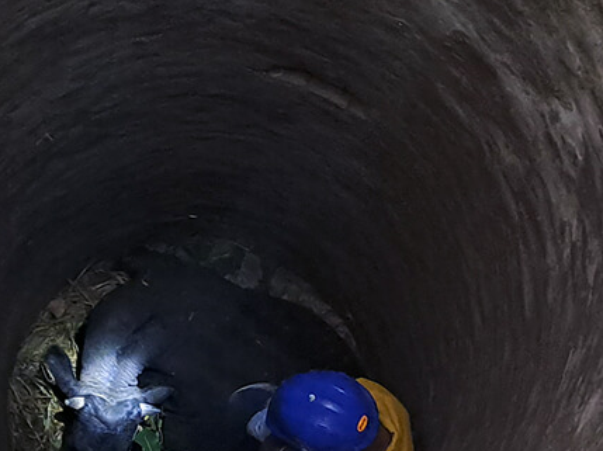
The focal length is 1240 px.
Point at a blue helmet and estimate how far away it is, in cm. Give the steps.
Location: (325, 415)
Endpoints: (269, 403), (377, 426)
Size in the image = sqrt((377 - 269)**2 + (426 - 403)**2) = 110 px
Real size ~ 29.2 cm
Distance = focal length * real size / size in the image = 1240 * 29.2 / 110 = 329.2 cm
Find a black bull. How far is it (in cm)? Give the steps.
Location: (182, 365)
Endpoints: (66, 402), (325, 322)
Size in the image = sqrt((325 - 66)**2 + (402 - 322)**2) = 271 px
Real size ~ 93.5 cm
Distance = focal length * real size / size in the image = 1240 * 93.5 / 271 = 427.8 cm
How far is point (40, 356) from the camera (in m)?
4.113
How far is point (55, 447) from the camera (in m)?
4.037
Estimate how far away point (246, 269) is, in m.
4.384
